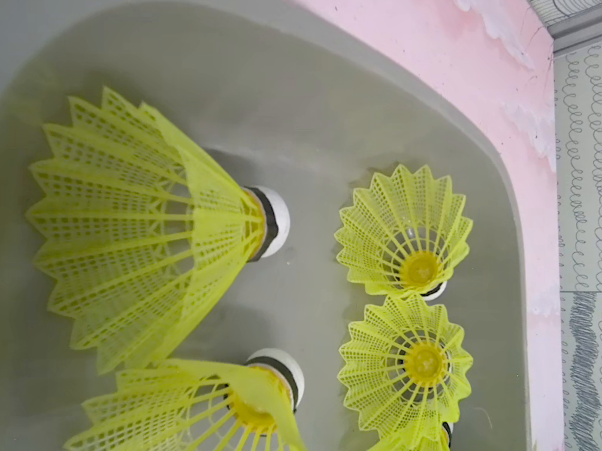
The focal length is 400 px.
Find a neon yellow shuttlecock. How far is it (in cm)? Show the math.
Location: (405, 230)
Edge pixels: (343, 225), (467, 235)
Span in pixels = √((467 - 343)² + (235 - 225)²) = 124 px
Physical span ≈ 6.0 cm
Depth = focal length · physical span / span in pixels = 400 · 6.0 / 124 = 19.4 cm
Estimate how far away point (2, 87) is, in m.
0.062
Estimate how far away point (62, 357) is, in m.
0.118
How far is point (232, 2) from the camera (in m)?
0.093
